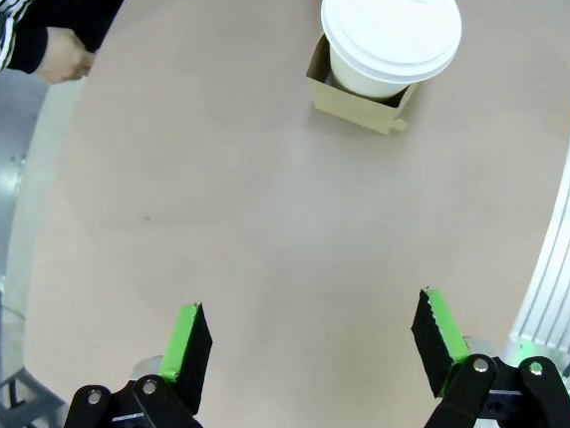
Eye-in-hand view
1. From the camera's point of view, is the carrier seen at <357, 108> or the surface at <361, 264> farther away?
The surface at <361, 264> is further away.
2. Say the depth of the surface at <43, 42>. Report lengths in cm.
I'd say 37.7 cm.
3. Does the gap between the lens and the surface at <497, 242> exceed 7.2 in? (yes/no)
Yes
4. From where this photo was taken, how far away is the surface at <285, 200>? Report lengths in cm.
I'd estimate 37.7 cm.
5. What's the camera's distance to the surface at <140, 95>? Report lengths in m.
It's 0.406 m away.
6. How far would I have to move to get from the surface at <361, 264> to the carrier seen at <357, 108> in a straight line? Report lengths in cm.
That's roughly 15.8 cm.
